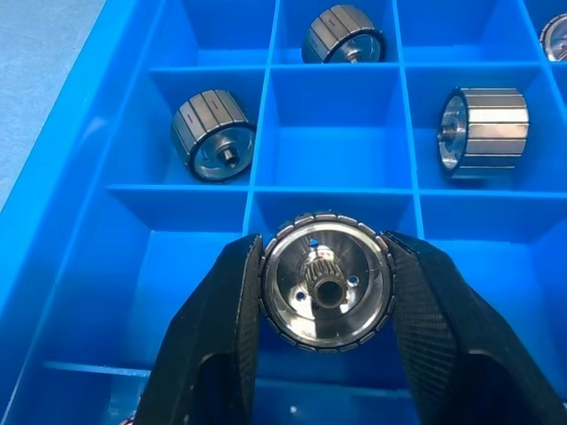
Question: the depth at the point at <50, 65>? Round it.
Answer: 23 cm

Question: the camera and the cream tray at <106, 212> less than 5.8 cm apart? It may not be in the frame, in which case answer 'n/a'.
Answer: n/a

